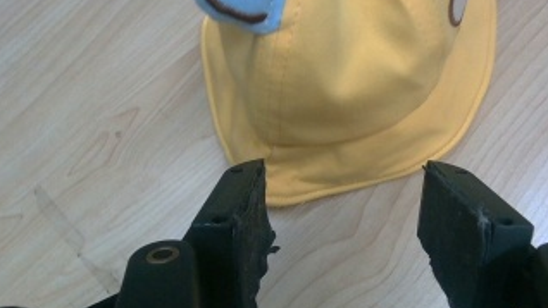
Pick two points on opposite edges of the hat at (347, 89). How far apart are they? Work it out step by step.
Actual span ≈ 17.0 cm
Opposite edges: (207, 89), (485, 89)
Span in the image = 485 - 207 = 278 px
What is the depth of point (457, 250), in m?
0.084
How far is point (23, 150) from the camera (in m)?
0.254
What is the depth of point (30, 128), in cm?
25.8
